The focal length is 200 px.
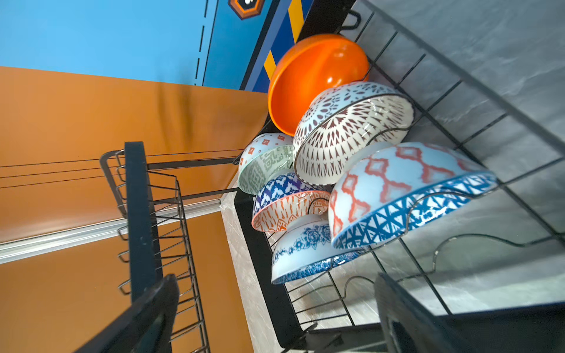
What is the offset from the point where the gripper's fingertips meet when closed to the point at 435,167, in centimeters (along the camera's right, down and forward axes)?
(9.3, -5.2, 2.0)

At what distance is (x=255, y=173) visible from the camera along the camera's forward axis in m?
0.28

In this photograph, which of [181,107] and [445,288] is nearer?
[445,288]

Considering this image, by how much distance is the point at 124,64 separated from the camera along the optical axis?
0.25 m

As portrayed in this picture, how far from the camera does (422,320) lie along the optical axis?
2.56 inches

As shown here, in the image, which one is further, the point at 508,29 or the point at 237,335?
the point at 237,335

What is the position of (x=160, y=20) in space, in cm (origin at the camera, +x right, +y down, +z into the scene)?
(-12.8, -15.8, 22.0)

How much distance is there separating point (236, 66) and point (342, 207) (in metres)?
0.26

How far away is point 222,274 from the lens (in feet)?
2.58

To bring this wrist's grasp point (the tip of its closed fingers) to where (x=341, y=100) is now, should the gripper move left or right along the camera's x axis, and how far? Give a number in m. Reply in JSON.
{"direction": "right", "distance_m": 0.050}

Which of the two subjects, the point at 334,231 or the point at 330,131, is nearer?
the point at 334,231

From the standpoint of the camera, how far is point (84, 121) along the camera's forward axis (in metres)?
0.30

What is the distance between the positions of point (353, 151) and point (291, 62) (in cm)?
11.8

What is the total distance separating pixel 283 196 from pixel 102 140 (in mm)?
345

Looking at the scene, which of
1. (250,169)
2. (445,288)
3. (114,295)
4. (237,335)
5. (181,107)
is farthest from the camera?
(237,335)

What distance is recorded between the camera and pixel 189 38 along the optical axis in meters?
0.25

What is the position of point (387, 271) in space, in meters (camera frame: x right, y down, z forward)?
(0.132, 0.111, 0.233)

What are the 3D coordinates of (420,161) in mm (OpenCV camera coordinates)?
(88, -5, 119)

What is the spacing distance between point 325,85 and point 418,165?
5.74 inches

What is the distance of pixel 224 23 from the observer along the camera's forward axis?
245 mm

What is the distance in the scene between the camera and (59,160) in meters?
0.36

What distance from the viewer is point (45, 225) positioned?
21.57 inches

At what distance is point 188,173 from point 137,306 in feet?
1.76

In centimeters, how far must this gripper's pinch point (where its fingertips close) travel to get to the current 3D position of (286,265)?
12.1

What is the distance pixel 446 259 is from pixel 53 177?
63.1 cm

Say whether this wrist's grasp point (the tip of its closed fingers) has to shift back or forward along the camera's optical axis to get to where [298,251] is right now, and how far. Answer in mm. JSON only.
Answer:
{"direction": "forward", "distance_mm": 112}

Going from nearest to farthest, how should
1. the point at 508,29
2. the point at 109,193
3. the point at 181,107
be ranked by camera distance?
the point at 508,29, the point at 181,107, the point at 109,193
